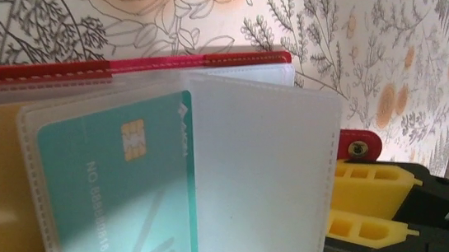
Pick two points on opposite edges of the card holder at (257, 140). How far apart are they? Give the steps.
Physical size: about 7.1 cm
Edge pixels: (36, 211), (328, 209)
Size in the image = sqrt((328 - 36)^2 + (211 - 209)^2) = 292 px
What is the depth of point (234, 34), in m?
0.136
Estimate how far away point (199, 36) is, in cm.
12.4
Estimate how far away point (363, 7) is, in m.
0.208
